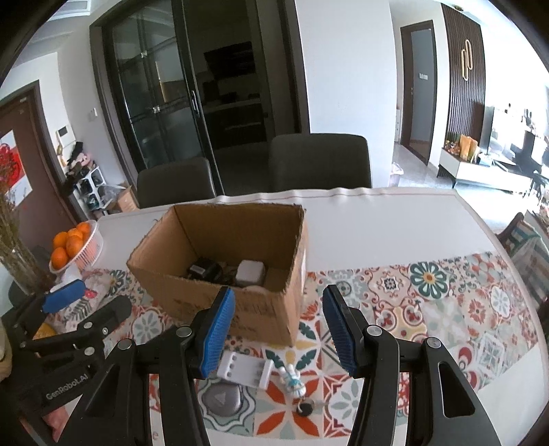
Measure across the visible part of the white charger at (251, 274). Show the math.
Physical size ≈ 5.2 cm
Opposite edges: (236, 272), (265, 276)
Size in the image = sqrt((265 - 236)^2 + (276 - 272)^2) = 29 px
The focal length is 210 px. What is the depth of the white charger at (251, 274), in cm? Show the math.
Distance from the camera = focal length * physical size / size in the image = 210 * 5.2 / 29 = 37.7 cm
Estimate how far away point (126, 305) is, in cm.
12.5
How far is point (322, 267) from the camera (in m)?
0.399
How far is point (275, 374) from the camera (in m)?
0.259
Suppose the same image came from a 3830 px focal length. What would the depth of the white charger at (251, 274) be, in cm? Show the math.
Distance from the camera = focal length * physical size / size in the image = 3830 * 5.2 / 29 = 686.8 cm
